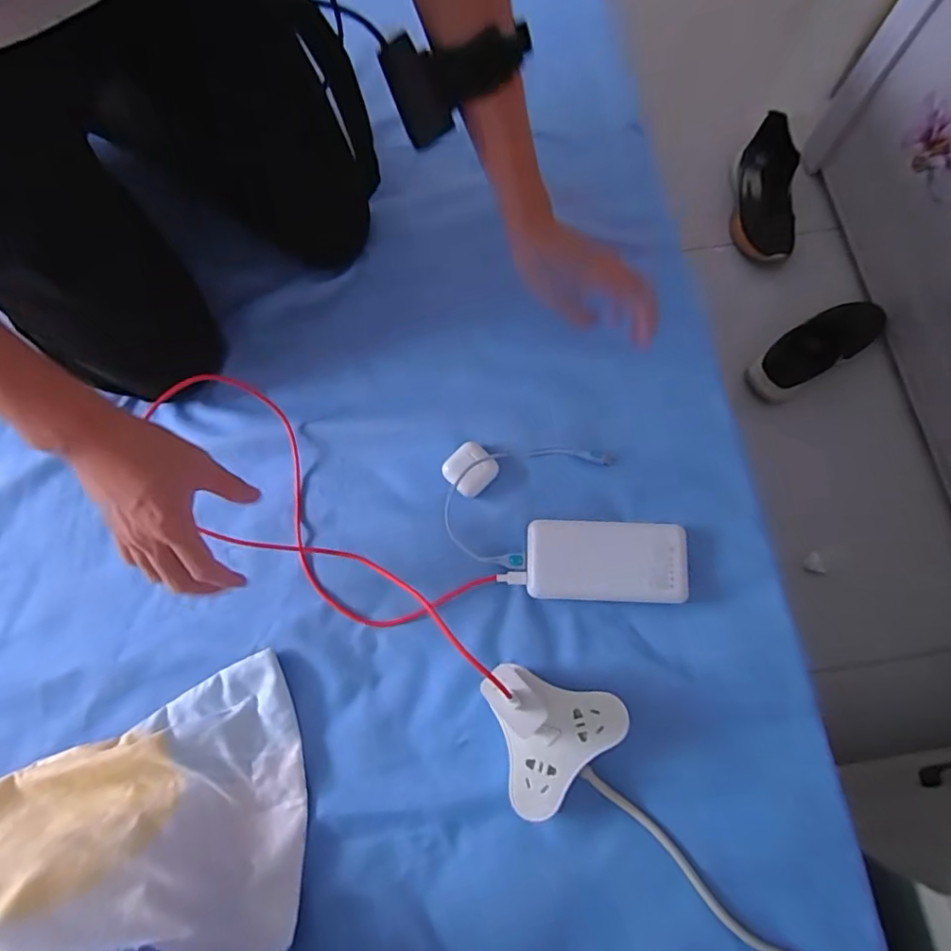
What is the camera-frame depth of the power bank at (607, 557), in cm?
49.7
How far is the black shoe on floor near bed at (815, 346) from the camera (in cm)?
102.6
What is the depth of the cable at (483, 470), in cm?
52.2
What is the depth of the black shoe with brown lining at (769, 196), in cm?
108.4
